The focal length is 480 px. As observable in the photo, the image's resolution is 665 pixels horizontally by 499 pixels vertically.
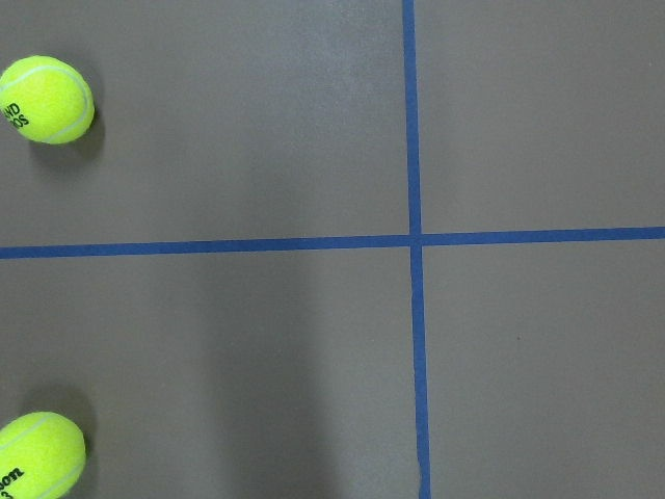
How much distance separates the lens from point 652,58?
405 mm

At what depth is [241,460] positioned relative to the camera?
0.402 m

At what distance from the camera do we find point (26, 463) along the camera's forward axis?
34.1 cm

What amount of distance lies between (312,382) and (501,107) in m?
0.282

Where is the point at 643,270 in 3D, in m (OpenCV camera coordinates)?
(0.258, 0.019, 0.396)

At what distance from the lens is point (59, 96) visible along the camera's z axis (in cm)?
36.8

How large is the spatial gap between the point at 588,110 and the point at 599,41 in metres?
0.061

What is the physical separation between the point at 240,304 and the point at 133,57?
0.238 metres

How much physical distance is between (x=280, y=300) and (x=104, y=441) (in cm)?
19.1

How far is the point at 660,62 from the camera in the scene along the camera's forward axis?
1.326ft

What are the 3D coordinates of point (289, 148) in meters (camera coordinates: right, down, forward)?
(-0.037, -0.086, 0.414)

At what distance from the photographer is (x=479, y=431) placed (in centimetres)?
39.5

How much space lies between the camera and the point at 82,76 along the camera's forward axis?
42.5 centimetres

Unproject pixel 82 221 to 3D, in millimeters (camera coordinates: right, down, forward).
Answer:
(-218, -22, 418)

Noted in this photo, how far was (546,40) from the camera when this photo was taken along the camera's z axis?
409mm

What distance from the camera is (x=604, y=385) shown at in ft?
1.289

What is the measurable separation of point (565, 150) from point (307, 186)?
22.1 cm

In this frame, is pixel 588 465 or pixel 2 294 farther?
pixel 2 294

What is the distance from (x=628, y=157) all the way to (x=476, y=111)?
0.132m
